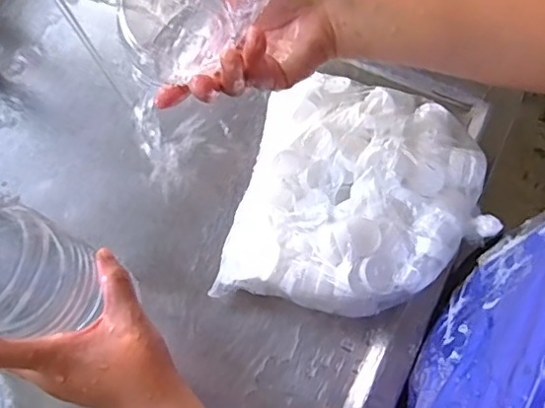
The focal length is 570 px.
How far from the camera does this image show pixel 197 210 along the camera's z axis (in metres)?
0.534

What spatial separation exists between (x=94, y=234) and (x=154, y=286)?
0.246ft

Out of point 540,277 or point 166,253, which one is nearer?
point 540,277

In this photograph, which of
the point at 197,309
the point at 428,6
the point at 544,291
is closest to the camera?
the point at 544,291

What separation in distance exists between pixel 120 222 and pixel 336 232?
8.13 inches

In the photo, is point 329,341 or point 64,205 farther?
point 64,205

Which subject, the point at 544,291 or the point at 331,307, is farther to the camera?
the point at 331,307

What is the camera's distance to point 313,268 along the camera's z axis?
44.6 cm

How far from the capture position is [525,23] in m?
0.360

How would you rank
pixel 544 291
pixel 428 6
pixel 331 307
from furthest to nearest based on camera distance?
pixel 331 307 → pixel 428 6 → pixel 544 291

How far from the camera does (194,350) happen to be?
494 mm

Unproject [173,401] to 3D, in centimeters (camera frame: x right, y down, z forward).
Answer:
(-6.4, 12.8, 36.6)

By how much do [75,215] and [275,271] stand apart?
0.211 meters

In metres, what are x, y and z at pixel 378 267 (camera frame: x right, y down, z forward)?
(0.082, 0.049, 0.437)

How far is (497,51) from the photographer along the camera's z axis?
1.224 feet

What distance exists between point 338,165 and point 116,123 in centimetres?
23.1

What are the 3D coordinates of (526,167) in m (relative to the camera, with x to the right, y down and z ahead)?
(0.624, -0.091, 1.391)

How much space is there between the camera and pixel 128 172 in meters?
0.541

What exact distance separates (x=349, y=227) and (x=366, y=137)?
9.2cm

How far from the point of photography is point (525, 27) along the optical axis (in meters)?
0.361

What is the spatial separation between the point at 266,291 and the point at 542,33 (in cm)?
27.7

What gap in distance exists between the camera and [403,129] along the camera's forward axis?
1.543 feet

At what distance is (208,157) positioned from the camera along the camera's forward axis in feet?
1.785
